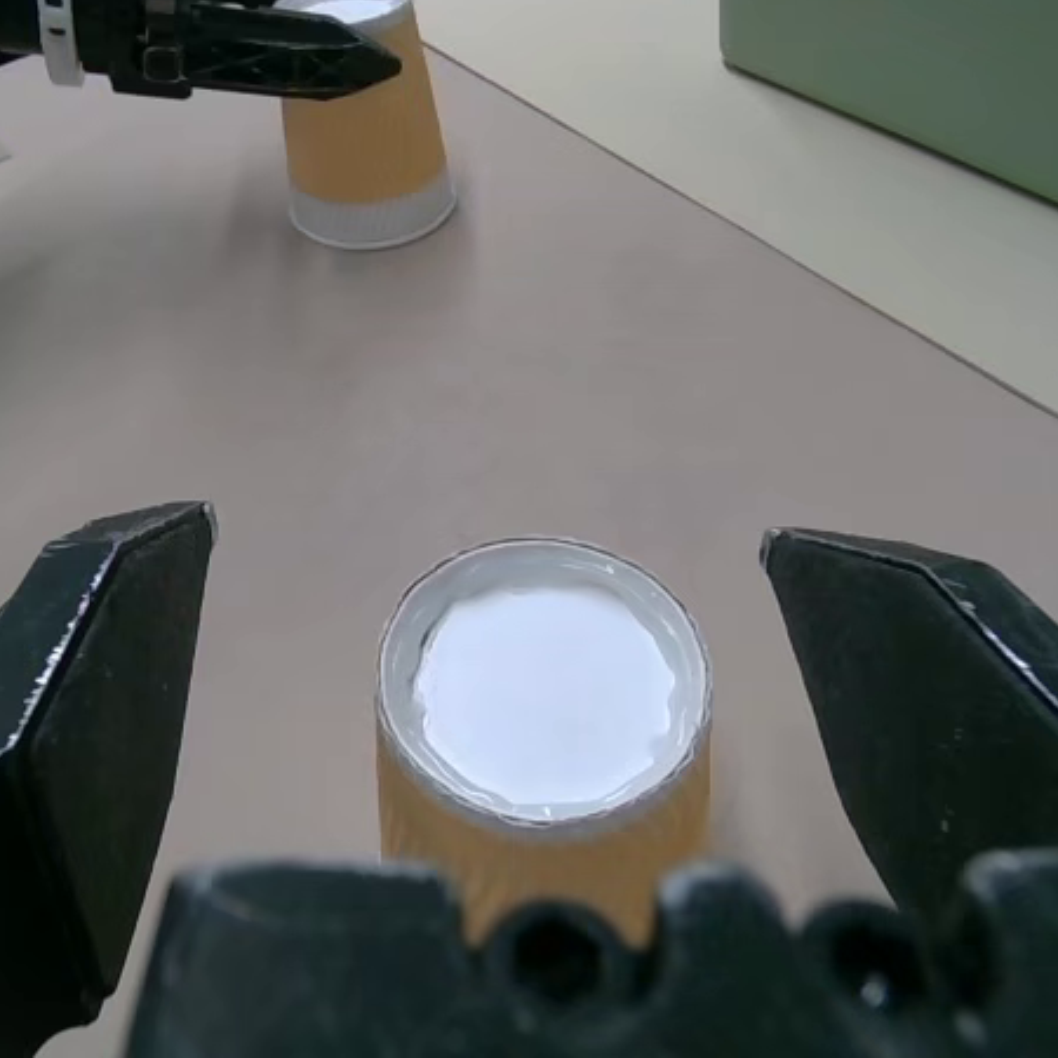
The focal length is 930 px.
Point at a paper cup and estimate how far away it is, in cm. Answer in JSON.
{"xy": [544, 671], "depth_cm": 15.0}
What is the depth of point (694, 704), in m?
0.14
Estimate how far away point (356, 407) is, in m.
0.31
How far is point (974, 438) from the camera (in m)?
0.28
